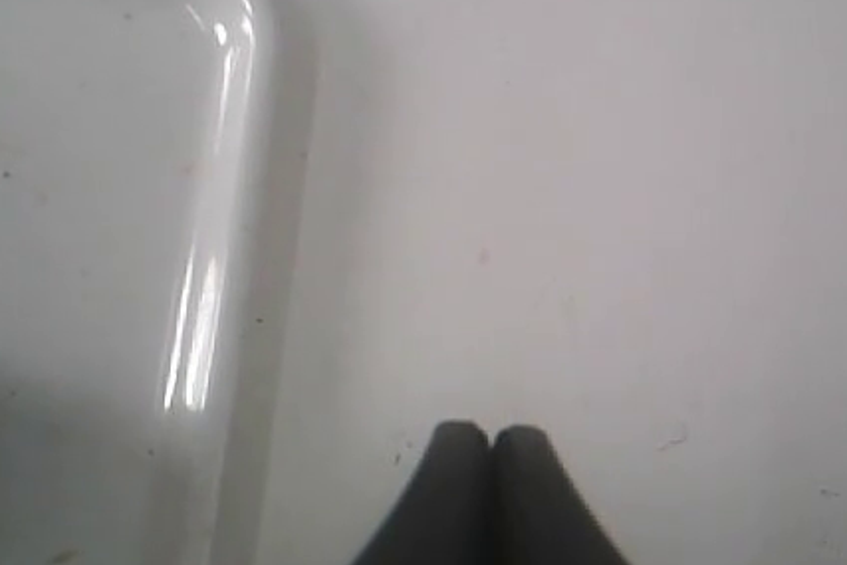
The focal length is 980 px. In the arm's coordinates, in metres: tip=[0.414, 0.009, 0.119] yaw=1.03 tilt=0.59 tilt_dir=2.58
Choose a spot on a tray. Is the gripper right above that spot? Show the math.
Tray: at (64, 78)
Spot straight below the gripper: (470, 491)
Error right in the image: about -0.104 m
Error up in the image: about 0.099 m
Image right, in the arm's axes = (cos(yaw), sin(yaw)) = (cos(1.03), sin(1.03)) = (0.515, 0.857)
Image up, in the arm's axes = (-sin(yaw), cos(yaw)) = (-0.857, 0.515)
Move = error right * image right + error up * image up = -0.104 * (0.515, 0.857) + 0.099 * (-0.857, 0.515) = (-0.138, -0.038) m
Target = tip + move = (0.414, 0.009) + (-0.138, -0.038) = (0.276, -0.029) m
Length of the move = sqrt((-0.138)^2 + (-0.038)^2) = 0.143 m
Lined up (within 0.02 m)? 0.143 >= 0.02, so no
